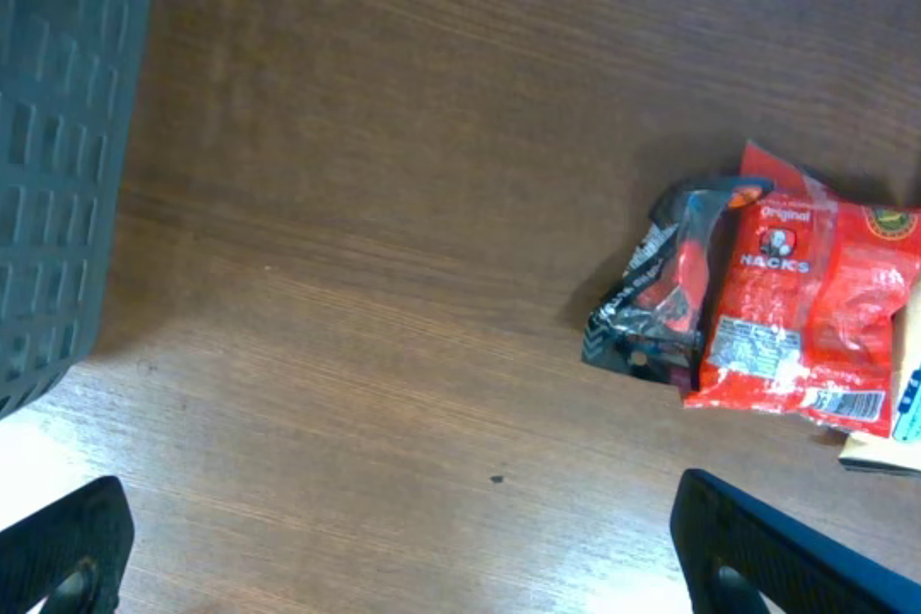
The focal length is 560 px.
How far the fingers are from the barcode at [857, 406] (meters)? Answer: about 0.350 meters
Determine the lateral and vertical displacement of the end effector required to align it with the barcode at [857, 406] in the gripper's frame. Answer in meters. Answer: 0.265 meters right, 0.122 meters down
